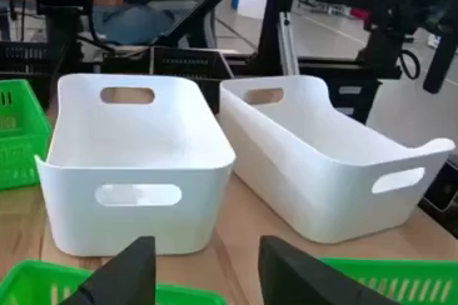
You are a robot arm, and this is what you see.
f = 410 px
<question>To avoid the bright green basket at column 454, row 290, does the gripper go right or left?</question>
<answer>left</answer>
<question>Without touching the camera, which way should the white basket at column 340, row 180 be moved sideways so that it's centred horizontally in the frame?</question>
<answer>left</answer>
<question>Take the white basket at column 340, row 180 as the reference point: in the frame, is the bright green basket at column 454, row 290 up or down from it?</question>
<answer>down</answer>
